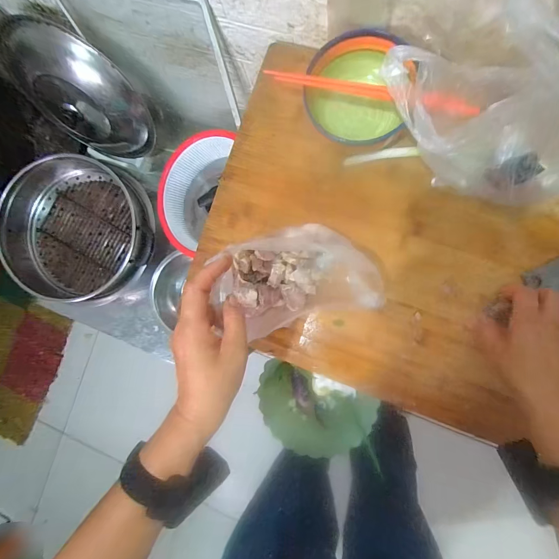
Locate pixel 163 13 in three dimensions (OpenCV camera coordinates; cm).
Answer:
(-18.0, -41.4, 50.5)

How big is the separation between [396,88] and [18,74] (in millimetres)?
818

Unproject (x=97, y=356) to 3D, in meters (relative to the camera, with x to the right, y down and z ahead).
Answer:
(-0.743, 0.316, 1.312)

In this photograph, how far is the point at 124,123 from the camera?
29.47 inches

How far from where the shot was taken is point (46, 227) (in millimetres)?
818

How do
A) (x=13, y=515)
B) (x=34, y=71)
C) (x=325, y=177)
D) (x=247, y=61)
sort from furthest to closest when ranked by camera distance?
1. (x=13, y=515)
2. (x=34, y=71)
3. (x=247, y=61)
4. (x=325, y=177)

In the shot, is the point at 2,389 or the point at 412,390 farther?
the point at 2,389

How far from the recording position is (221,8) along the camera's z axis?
45.6 cm

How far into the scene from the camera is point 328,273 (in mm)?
419

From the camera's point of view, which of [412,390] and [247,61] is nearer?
[412,390]

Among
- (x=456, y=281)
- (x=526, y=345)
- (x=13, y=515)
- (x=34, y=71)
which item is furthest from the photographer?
(x=13, y=515)

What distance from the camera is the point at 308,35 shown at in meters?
0.45

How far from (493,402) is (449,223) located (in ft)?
0.72

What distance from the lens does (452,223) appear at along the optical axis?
1.330 ft

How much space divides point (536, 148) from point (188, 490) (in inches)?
19.04

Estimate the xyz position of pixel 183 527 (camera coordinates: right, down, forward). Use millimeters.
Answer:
(-370, 956, 1230)

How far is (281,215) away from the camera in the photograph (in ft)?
1.52

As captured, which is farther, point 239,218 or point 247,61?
point 247,61

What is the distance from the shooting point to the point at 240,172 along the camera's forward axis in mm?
468

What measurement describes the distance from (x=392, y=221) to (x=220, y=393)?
0.31 meters

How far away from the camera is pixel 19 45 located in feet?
2.13

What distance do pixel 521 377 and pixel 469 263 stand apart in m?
0.15

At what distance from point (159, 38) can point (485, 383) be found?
0.72m
